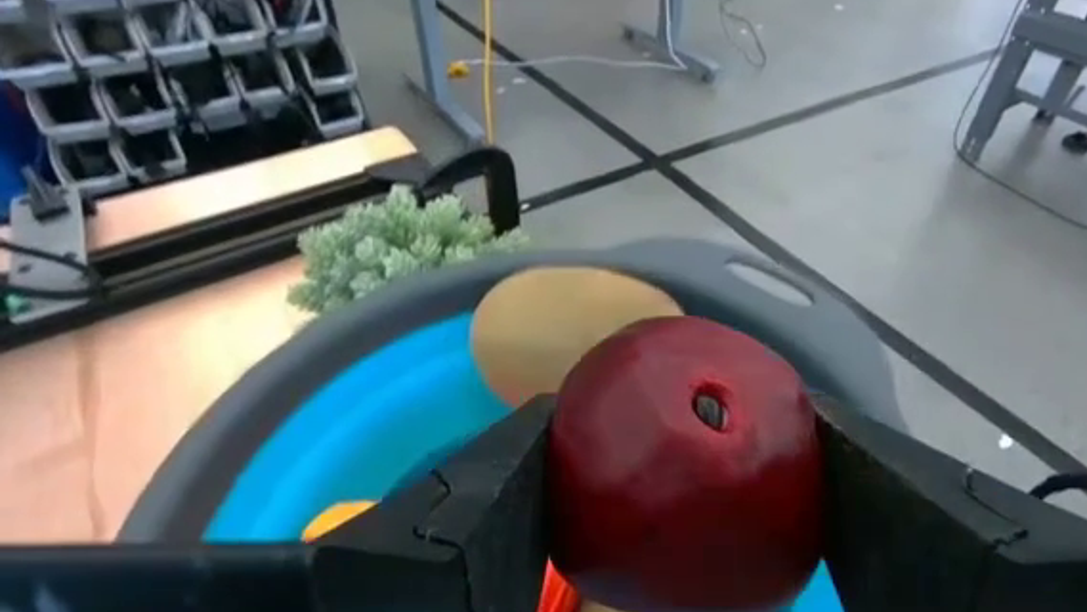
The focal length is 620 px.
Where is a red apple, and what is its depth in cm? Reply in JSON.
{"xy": [690, 471], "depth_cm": 8.0}
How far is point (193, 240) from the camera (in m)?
0.536
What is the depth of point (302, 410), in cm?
18.4
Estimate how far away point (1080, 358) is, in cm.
166.0
